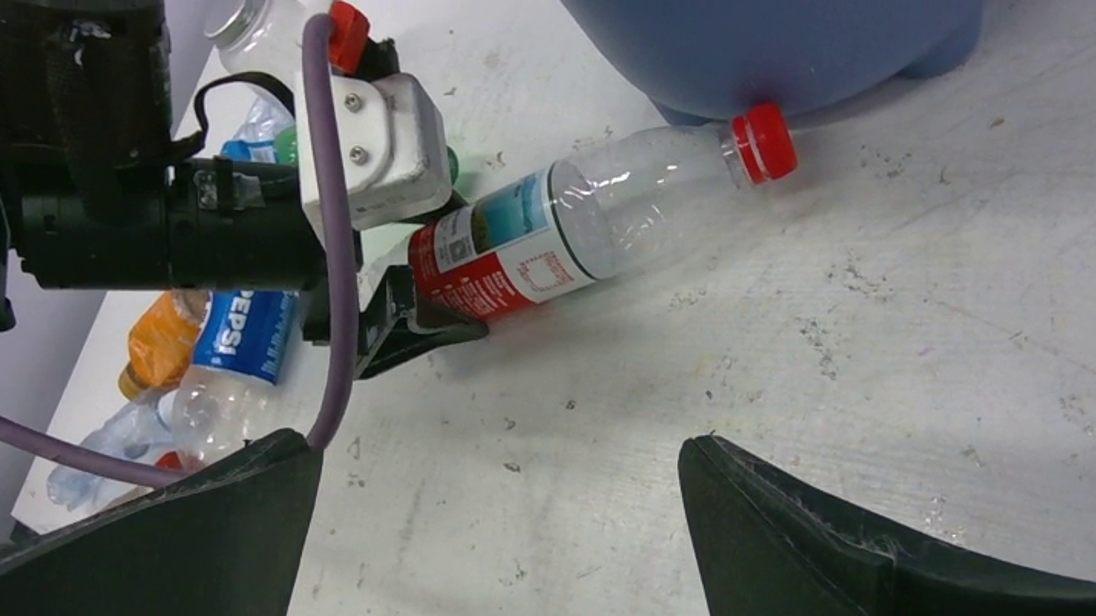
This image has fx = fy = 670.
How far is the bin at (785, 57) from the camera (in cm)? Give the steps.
Physical span: about 15.4 cm
Edge pixels: (607, 60), (964, 60)
Span in the image = 964 - 607 = 357 px
Distance from the camera = focal length * physical span / span in the image = 670 * 15.4 / 357 = 28.9 cm
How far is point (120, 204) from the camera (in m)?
0.250
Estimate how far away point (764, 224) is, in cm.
31.5
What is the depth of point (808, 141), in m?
0.316
